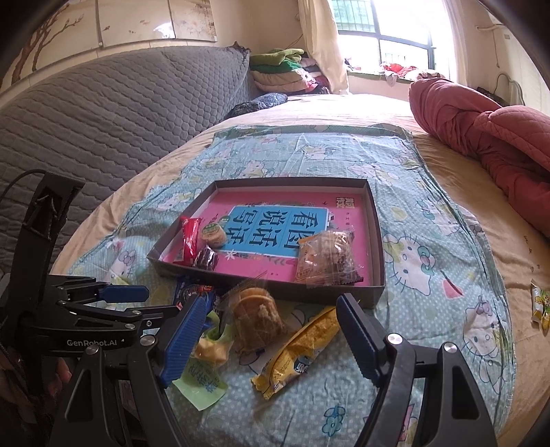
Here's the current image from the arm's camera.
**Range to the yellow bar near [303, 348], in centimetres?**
approx. 16.3 cm

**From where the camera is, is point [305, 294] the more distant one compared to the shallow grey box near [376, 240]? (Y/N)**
N

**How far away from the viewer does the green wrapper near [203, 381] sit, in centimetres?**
approx. 16.2 cm

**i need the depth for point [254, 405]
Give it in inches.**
approx. 5.6 in

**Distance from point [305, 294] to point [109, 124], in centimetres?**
approx. 82.8 cm

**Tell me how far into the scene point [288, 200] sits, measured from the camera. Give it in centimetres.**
approx. 36.7 cm

